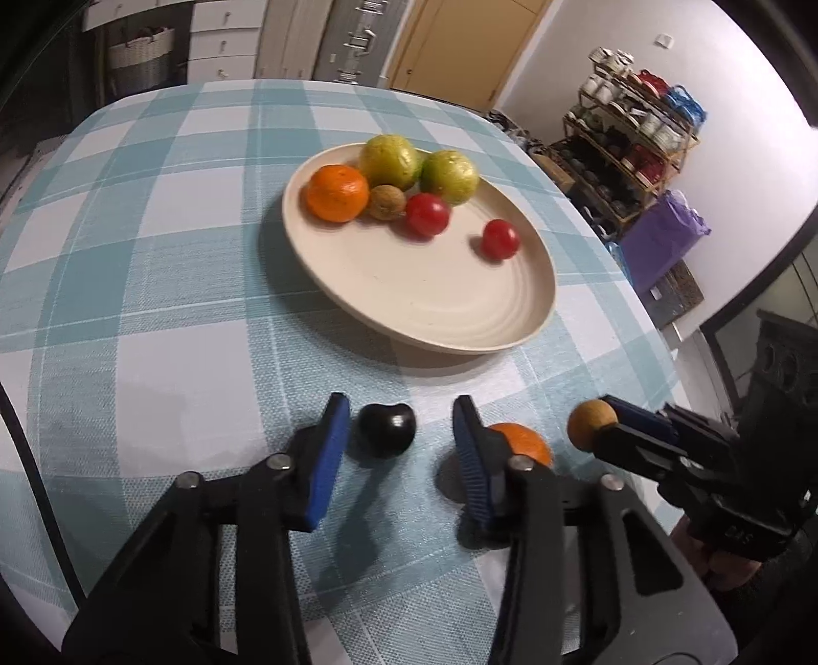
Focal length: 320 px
**Question:** If the image were mirrored left-to-right, which side would the small shiny black round fruit located at <386, 429> be on relative to the loose bright orange fruit located at <523, 443>, left or right? Format: JSON
**Answer:** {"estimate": "right"}

**Question:** With x increasing toward the image's left edge, which of the loose bright orange fruit located at <523, 443> or the small shiny black round fruit located at <386, 429> has the smaller x? Format: JSON
**Answer:** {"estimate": "the loose bright orange fruit"}

